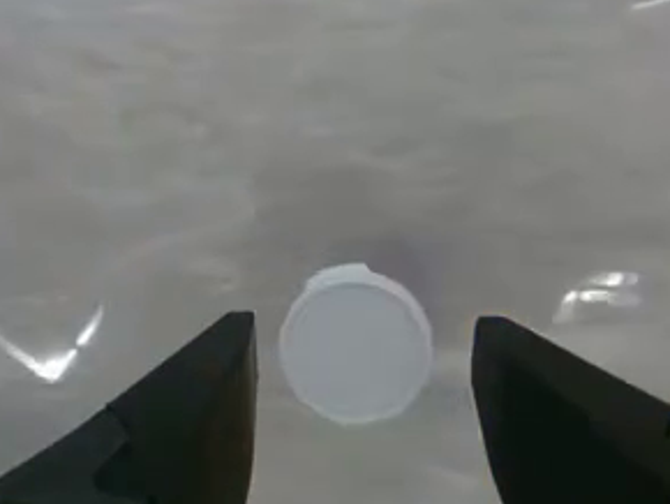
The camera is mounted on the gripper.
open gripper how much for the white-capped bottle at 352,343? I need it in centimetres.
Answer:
Approximately 2.8 centimetres.
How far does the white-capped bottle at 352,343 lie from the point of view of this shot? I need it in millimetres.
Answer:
Somewhere near 137 millimetres.
